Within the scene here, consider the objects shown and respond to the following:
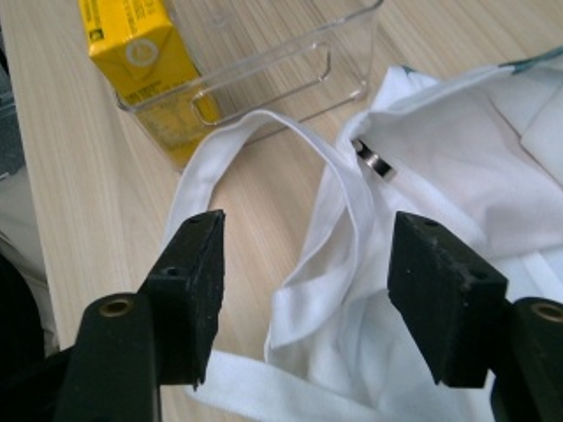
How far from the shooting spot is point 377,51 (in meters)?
0.289

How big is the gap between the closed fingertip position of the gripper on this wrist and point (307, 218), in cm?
13.3

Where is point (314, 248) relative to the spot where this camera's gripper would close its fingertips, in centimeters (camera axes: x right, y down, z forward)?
(1.0, 1.2, 7.7)

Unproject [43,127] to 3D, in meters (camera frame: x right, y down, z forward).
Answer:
(-0.193, -0.068, 0.302)

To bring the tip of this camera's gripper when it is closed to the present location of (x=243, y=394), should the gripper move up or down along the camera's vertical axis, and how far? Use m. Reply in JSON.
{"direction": "down", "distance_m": 0.073}

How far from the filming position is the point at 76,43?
1.098 feet

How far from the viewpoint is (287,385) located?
0.552 feet

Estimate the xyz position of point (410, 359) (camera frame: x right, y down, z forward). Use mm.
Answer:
(67, 78, 201)

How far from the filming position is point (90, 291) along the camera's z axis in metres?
0.244

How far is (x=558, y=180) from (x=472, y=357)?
0.189 m

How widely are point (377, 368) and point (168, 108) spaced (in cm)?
18.0

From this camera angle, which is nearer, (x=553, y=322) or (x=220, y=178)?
(x=553, y=322)

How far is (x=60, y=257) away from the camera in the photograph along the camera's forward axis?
0.256 m

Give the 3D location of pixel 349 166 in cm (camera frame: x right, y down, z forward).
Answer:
(3.3, -2.2, 19.1)

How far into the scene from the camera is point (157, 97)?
0.645 ft

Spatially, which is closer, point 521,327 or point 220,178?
point 521,327

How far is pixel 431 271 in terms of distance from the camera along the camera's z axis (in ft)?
0.267

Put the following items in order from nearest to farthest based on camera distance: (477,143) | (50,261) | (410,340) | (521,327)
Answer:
1. (521,327)
2. (410,340)
3. (477,143)
4. (50,261)

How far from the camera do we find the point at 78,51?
33.0 cm

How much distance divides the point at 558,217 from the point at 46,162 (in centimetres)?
34.3

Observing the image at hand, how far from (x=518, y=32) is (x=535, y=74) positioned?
9.7 centimetres

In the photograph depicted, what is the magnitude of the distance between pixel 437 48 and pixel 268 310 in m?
0.224

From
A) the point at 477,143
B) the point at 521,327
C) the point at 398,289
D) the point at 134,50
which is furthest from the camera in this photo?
the point at 477,143

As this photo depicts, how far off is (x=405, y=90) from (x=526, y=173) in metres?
0.083

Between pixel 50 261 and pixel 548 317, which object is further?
pixel 50 261

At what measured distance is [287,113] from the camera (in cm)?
27.5

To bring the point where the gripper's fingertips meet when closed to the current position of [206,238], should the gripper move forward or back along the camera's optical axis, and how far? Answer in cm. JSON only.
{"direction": "back", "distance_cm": 2.7}
